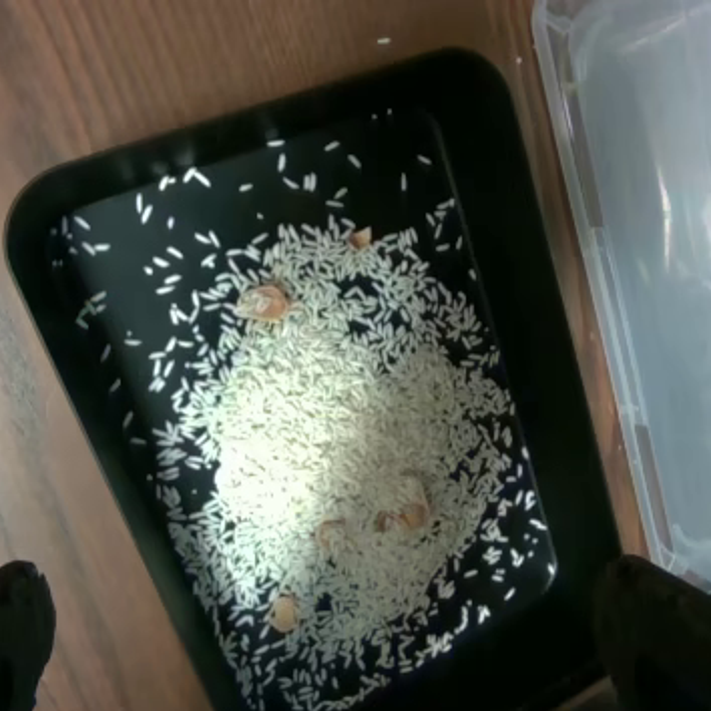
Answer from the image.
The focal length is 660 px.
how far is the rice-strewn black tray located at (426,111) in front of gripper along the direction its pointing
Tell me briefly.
I'd say 0.225 metres.
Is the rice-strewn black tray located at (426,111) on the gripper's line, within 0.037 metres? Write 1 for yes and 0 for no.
0
